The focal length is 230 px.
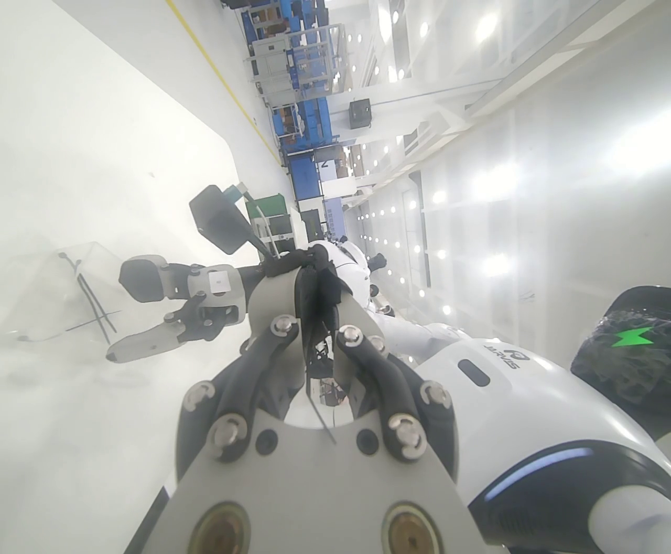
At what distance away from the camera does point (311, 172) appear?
5465 mm

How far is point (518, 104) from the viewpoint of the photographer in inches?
149.96

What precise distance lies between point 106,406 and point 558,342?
17.882ft

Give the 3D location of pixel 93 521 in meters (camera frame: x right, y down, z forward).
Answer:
(-0.219, 0.234, 0.223)

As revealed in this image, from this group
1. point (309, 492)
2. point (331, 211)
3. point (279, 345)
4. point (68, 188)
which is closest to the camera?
point (309, 492)

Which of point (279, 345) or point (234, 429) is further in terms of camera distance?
point (279, 345)

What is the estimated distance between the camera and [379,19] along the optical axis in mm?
4410

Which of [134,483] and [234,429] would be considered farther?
[134,483]

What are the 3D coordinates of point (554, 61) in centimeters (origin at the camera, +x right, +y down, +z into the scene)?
(318.8, -293.7, 321.4)

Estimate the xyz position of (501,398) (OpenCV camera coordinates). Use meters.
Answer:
(0.265, 0.182, 0.347)

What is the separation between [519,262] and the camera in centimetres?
412.8

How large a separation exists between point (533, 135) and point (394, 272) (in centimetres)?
380.4

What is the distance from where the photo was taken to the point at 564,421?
30.6 centimetres

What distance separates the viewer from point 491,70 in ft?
12.675

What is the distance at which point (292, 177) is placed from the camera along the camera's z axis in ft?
17.911

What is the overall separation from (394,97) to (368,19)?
5.230ft

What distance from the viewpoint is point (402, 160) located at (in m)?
5.697

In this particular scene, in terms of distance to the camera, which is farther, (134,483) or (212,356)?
(212,356)

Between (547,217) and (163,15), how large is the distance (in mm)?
5178

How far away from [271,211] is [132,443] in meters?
2.427

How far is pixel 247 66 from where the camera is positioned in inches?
149.02

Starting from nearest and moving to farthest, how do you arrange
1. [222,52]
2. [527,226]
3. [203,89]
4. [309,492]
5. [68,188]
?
[309,492] → [68,188] → [203,89] → [222,52] → [527,226]

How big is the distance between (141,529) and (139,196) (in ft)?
1.391
